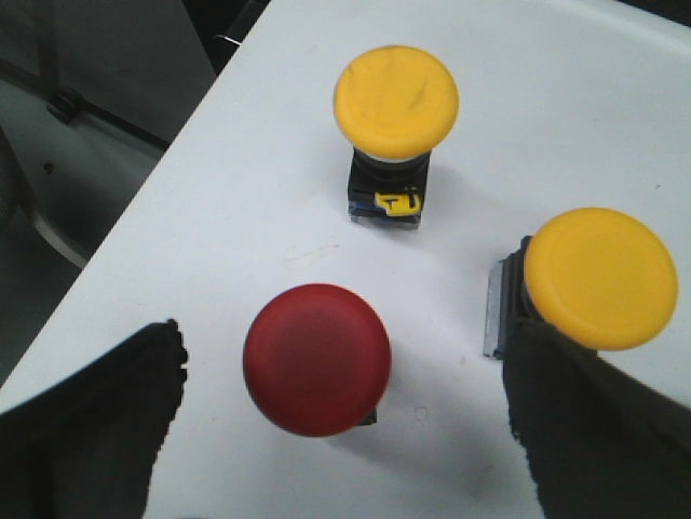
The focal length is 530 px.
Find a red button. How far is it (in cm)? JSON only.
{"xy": [317, 350], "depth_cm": 13.6}
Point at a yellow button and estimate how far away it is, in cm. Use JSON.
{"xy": [600, 275], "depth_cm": 13.8}
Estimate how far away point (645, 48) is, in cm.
24.8
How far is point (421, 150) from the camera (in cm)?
15.7
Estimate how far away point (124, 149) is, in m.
1.080
